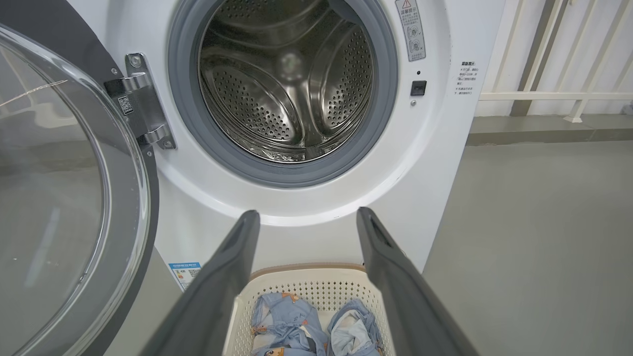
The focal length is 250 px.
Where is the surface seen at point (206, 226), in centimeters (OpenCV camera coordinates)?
(-20.4, 9.0, 45.5)

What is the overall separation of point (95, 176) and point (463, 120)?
19.24 inches

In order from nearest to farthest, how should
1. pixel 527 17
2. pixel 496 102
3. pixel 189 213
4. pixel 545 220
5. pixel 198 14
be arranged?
pixel 198 14, pixel 189 213, pixel 545 220, pixel 527 17, pixel 496 102

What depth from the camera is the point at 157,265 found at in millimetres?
658

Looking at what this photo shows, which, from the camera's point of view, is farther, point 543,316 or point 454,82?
point 543,316

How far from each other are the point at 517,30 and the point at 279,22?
124.7 centimetres

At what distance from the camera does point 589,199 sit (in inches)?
33.10

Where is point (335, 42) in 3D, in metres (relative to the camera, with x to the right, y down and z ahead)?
(0.047, -0.335, 0.597)

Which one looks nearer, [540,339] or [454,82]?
[454,82]

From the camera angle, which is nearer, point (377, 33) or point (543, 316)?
point (377, 33)

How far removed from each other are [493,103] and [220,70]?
1.504 meters

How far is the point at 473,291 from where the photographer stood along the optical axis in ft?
1.884

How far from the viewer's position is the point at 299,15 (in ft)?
1.782

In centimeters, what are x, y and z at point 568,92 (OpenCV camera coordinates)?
(135.7, -46.2, 124.6)

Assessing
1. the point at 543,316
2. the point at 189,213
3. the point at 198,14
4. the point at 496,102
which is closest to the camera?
the point at 198,14

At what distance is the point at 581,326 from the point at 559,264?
0.596 ft

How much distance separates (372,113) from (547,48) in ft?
4.833

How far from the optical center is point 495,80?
1218 mm

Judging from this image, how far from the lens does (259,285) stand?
48.8 centimetres

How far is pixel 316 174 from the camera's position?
17.28 inches

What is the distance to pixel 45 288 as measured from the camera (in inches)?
8.23

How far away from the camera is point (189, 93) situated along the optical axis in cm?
34.4

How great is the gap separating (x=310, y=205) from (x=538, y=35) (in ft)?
4.967
